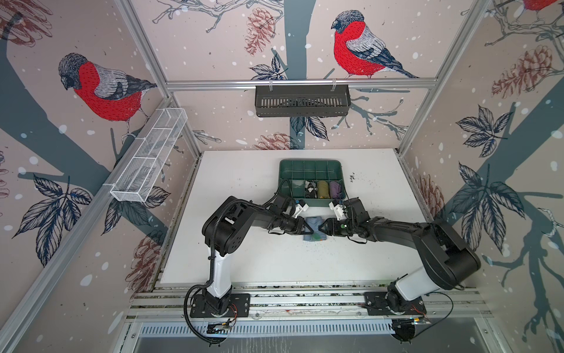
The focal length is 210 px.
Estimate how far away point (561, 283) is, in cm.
52.5
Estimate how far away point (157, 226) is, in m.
0.907
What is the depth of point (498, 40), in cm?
67.2
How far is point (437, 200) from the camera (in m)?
0.964
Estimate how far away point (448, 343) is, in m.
0.677
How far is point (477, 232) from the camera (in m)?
0.756
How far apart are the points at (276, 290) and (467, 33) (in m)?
1.173
